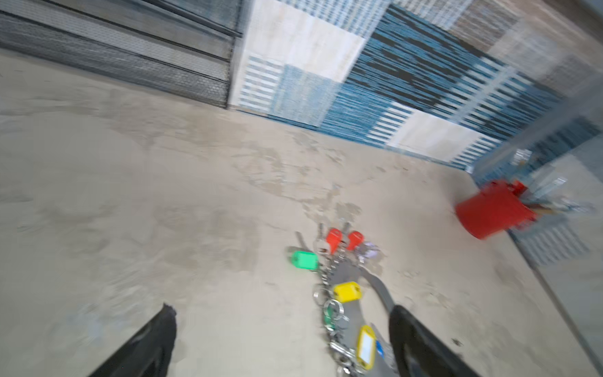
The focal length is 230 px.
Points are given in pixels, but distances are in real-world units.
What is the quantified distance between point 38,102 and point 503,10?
2.520 ft

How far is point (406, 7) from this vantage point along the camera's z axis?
40.1cm

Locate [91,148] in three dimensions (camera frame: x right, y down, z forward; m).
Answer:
(-0.293, -0.053, 0.293)

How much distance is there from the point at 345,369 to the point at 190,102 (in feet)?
1.531

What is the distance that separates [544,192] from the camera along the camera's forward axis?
65.3 cm

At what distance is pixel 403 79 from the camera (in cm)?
50.9

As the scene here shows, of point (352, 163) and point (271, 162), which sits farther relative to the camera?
point (352, 163)

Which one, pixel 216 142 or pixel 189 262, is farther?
pixel 216 142

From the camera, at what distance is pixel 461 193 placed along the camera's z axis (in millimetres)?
668

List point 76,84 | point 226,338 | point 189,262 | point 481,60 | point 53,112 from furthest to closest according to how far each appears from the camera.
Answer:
point 481,60, point 76,84, point 53,112, point 189,262, point 226,338

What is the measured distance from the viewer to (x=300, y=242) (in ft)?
1.181

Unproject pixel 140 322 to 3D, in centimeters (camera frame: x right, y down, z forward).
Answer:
(-16.7, 12.9, 22.5)

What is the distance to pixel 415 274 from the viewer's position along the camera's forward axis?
429mm

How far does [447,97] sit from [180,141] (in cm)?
59.3

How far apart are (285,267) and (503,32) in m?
0.573

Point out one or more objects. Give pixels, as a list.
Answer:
- keyring (380, 295)

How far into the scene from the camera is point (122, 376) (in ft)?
0.199

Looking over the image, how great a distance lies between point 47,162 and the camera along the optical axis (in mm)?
260
